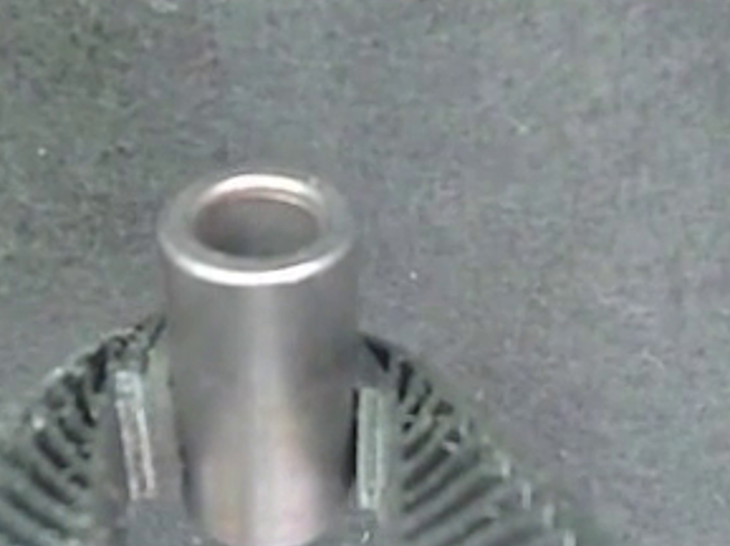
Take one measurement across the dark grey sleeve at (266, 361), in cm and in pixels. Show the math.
Physical span: about 2.0 cm
Edges: (170, 370), (369, 353)
Span in the image = sqrt((369 - 170)^2 + (370 - 353)^2) = 200 px
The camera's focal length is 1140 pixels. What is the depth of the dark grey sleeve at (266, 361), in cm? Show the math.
Distance from the camera = focal length * physical span / span in the image = 1140 * 2.0 / 200 = 11.4 cm
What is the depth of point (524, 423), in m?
0.16
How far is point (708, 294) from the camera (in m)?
0.15
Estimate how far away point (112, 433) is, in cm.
10.8
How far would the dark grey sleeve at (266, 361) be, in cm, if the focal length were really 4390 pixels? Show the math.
Distance from the camera = focal length * physical span / span in the image = 4390 * 2.0 / 200 = 43.9 cm
